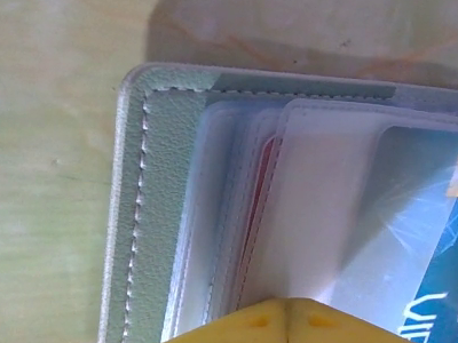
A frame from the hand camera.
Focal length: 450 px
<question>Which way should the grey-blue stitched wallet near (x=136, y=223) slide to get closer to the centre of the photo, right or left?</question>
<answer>right</answer>
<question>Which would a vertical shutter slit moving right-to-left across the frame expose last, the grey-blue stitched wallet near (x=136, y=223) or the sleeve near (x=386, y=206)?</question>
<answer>the grey-blue stitched wallet</answer>
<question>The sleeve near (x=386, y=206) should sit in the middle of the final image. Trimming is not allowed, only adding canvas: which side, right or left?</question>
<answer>right</answer>
